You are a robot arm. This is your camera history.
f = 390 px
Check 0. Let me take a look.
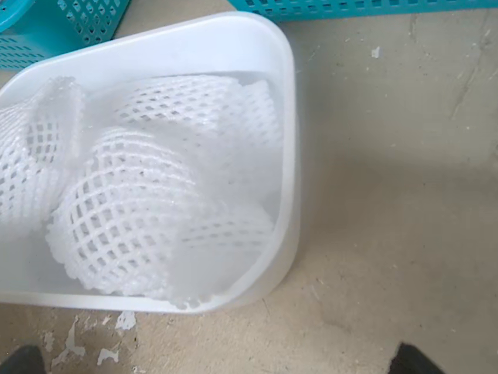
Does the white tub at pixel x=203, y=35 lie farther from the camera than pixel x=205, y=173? Yes.
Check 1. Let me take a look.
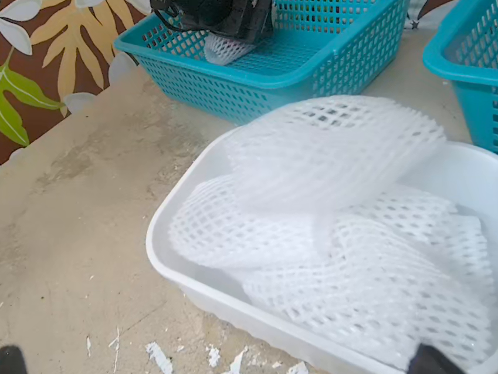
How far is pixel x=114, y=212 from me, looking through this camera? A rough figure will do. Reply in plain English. Close to 45 cm.
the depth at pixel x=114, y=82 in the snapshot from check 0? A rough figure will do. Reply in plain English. It's about 29 cm away.
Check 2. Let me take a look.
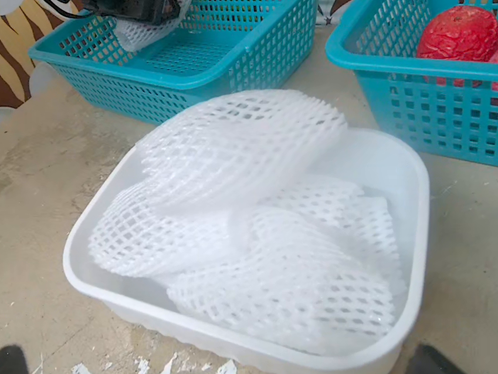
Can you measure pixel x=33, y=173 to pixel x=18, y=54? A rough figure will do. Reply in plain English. roughly 32 cm
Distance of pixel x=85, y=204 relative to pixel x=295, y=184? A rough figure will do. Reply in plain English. Roughly 26 cm.
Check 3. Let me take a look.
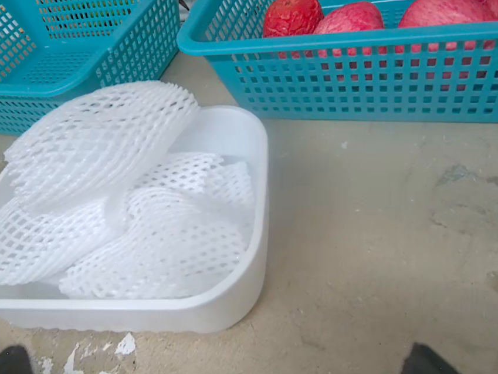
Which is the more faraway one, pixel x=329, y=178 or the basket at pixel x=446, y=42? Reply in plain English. My answer is pixel x=329, y=178.
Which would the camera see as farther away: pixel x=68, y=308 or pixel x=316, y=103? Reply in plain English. Pixel x=316, y=103 sits farther back.
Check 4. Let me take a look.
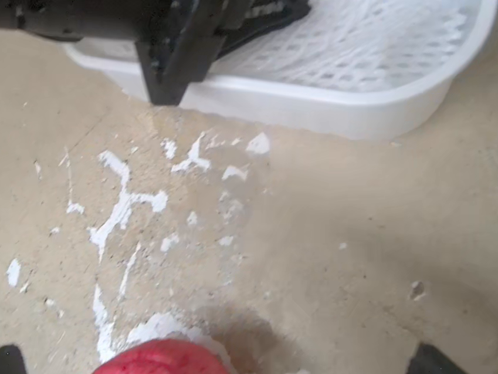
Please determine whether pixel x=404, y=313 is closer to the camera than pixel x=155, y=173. Yes.
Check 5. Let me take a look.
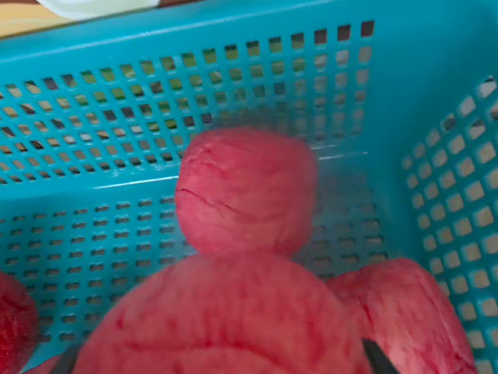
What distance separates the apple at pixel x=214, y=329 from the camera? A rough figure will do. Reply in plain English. It's 7 cm away.
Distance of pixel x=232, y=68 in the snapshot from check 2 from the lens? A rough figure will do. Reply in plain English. About 35 cm from the camera.
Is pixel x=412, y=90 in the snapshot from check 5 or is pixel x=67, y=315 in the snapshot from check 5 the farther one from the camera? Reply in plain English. Pixel x=67, y=315 in the snapshot from check 5 is further.
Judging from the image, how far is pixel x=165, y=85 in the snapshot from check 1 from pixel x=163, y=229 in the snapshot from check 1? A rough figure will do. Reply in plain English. The distance is about 29 cm.
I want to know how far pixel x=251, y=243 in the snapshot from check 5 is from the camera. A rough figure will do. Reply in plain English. 18 cm, roughly.
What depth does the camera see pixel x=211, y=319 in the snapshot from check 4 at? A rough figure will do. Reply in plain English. I'd say 22 cm.
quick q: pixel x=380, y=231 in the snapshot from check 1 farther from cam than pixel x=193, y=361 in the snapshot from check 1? No.
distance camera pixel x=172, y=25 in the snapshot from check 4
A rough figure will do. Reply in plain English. About 16 cm.
